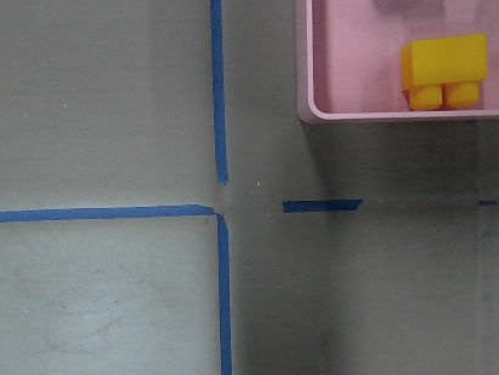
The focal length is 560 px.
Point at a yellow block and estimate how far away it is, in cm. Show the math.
Position in the image: (444, 69)
Endpoints: (403, 75), (487, 70)
Size in the image = √((487 - 403)² + (75 - 70)²) = 84 px
Real size ≈ 6.8 cm
Distance = focal length · real size / size in the image = 560 · 6.8 / 84 = 45.3 cm
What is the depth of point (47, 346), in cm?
52.6
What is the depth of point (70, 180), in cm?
51.4
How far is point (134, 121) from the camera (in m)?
0.510
